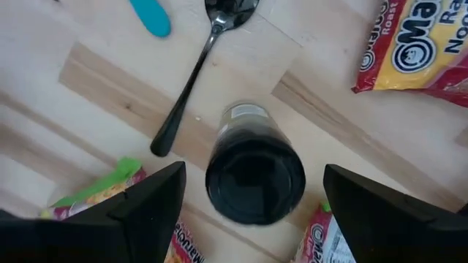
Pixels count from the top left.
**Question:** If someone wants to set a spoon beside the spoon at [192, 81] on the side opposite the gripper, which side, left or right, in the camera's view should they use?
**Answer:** left

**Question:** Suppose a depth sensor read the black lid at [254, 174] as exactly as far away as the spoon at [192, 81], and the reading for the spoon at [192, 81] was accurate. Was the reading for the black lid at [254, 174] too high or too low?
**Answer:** too high

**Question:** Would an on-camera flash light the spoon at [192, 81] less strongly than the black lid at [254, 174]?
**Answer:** yes

